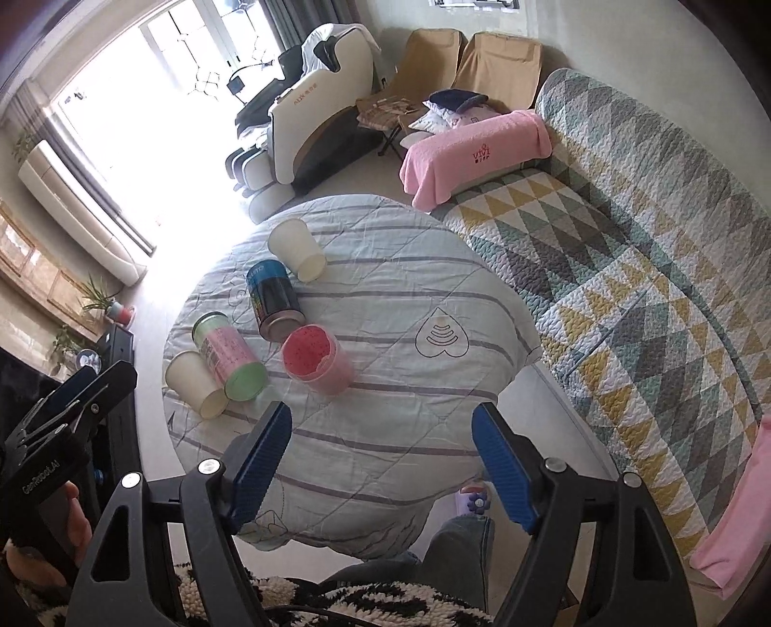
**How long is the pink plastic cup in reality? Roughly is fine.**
9cm.

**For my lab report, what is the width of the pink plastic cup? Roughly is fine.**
6cm.

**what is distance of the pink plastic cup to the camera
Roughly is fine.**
32cm.

